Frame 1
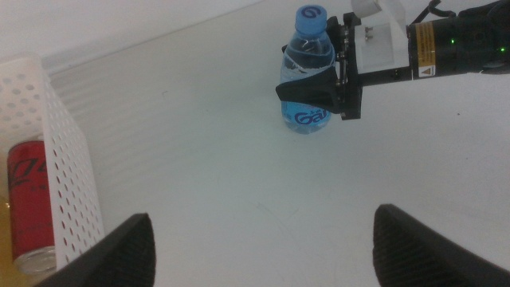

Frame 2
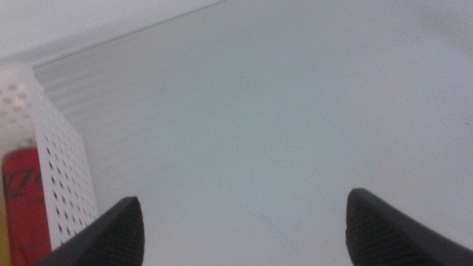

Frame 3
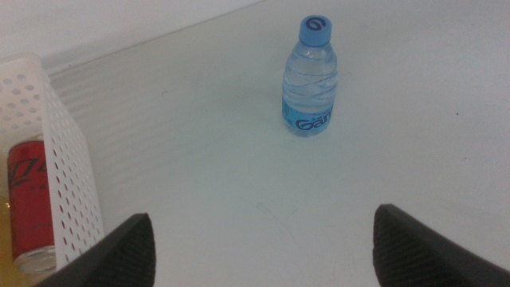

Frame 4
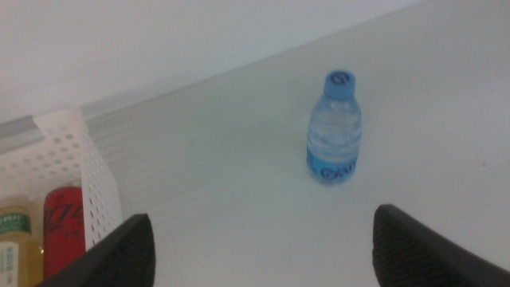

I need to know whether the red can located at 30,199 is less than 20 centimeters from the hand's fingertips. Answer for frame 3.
nope
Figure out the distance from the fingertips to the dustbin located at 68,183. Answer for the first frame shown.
roughly 27.7 centimeters
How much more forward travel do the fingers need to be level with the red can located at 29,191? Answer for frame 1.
24.1 centimeters forward.
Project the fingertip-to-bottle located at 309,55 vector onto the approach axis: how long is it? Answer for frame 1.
Around 28.3 centimeters forward.
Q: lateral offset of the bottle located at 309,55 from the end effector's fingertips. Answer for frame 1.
Maybe 5.3 centimeters to the right.
